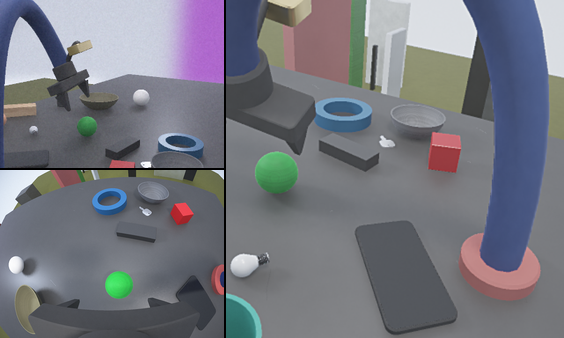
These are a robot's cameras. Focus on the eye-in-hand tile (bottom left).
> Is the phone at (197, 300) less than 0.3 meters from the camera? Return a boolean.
true
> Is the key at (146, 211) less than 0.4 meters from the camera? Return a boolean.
true
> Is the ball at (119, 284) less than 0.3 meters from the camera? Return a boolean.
true
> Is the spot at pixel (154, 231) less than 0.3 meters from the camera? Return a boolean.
true
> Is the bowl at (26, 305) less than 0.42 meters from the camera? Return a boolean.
true
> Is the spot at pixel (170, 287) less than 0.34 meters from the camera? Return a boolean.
true
